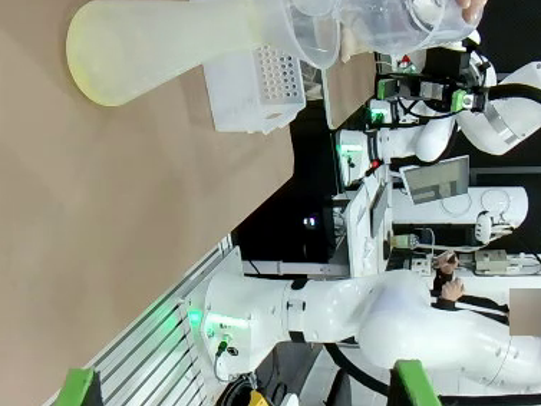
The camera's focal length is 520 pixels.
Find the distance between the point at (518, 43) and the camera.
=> 450.3 cm
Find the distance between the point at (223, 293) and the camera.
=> 90.9 cm
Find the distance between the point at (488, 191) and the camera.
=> 403.9 cm
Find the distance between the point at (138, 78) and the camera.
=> 42.8 cm
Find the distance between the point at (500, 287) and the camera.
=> 458.9 cm
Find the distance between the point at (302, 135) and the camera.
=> 202.1 cm
